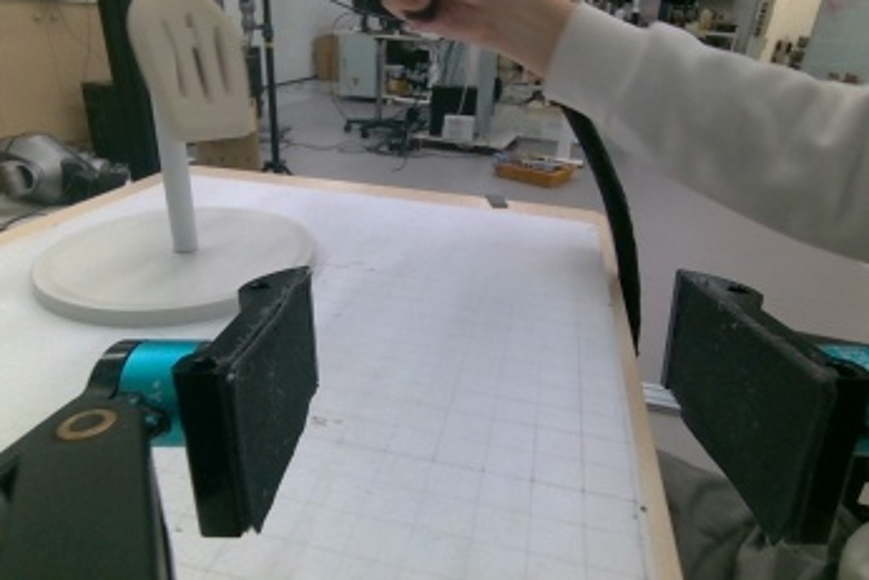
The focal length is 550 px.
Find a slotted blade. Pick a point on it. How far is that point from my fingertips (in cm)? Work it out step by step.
Where the fingertips would meet: at (483, 314), depth ≈ 11.4 cm
Slotted blade: at (184, 33), depth ≈ 36.9 cm
Ahead = object depth - fingertip depth = 36.9 - 11.4 = 25.5 cm
Right of the fingertips ≈ -18.2 cm
Down from the fingertips ≈ -17.4 cm
Straight-line distance = sqrt(ahead^2 + right^2 + down^2) = sqrt(25.5^2 + (-18.2)^2 + (-17.4)^2) = 35.8 cm
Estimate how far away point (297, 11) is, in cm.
491.1
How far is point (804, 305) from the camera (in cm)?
208.7
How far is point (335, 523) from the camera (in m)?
0.230
